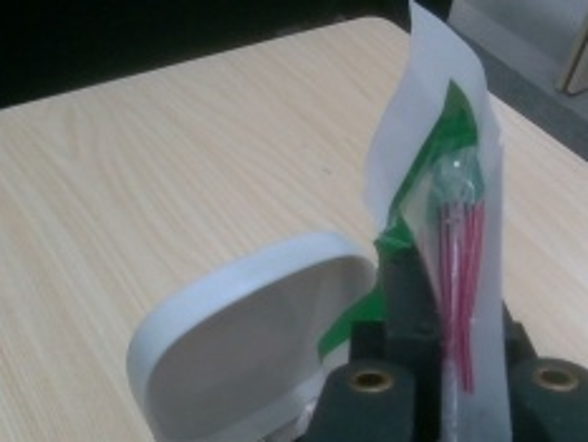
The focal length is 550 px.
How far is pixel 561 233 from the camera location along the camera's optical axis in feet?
1.289

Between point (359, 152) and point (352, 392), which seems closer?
point (352, 392)

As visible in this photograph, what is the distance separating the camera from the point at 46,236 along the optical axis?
0.381m

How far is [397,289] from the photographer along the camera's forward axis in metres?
0.089

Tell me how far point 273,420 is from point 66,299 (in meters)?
0.205

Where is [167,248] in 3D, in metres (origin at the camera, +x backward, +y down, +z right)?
(-0.376, 0.019, -0.081)

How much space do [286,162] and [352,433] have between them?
0.385m

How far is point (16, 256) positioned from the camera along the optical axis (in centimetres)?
37.0

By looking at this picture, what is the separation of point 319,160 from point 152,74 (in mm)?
177

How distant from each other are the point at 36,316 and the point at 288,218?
166 millimetres

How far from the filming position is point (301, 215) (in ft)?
1.313

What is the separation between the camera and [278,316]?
151mm

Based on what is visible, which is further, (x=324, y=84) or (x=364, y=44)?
(x=364, y=44)

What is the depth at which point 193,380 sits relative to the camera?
146 mm

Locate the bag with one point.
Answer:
[458,221]

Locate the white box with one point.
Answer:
(241,334)

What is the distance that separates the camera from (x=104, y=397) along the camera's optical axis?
0.998 ft

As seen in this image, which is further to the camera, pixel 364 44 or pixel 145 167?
pixel 364 44

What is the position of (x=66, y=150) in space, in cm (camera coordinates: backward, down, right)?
(-43.8, -5.1, -16.5)
